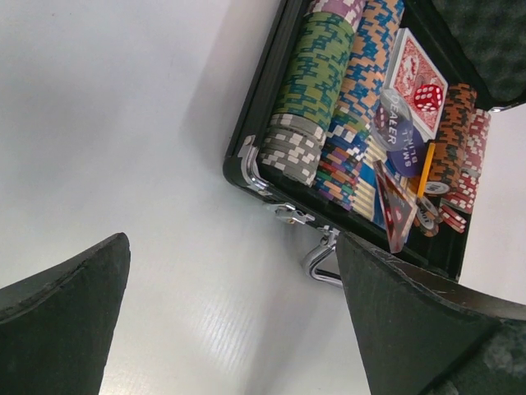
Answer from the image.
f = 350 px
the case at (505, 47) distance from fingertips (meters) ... 0.35
